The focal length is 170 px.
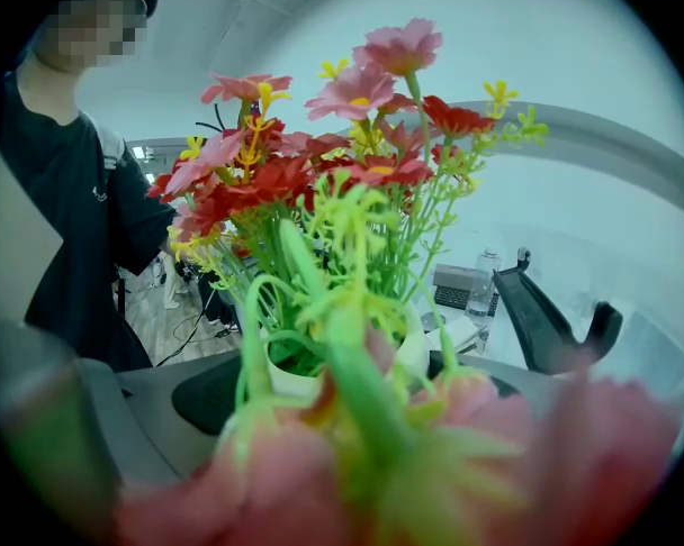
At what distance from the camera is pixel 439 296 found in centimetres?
56.2

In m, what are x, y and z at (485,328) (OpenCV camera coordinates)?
(0.407, 0.161, 0.387)

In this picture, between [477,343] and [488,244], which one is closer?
[477,343]

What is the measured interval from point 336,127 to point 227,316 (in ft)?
6.433

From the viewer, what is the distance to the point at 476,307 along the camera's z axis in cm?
39.8

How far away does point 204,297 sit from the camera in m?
1.620

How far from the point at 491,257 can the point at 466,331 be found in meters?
0.199

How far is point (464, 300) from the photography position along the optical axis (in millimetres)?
517

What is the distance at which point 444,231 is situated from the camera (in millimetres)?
713

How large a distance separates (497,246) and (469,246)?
0.408ft

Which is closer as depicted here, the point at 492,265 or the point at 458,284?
the point at 492,265

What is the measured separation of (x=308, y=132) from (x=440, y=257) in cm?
105.8

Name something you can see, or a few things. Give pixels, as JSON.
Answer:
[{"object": "pot", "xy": [288, 379]}]

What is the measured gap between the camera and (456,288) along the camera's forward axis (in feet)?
1.948

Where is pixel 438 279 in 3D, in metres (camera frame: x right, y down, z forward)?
(0.404, 0.027, 0.658)

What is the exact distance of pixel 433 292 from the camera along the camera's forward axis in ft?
2.001

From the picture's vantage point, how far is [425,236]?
2.614 ft
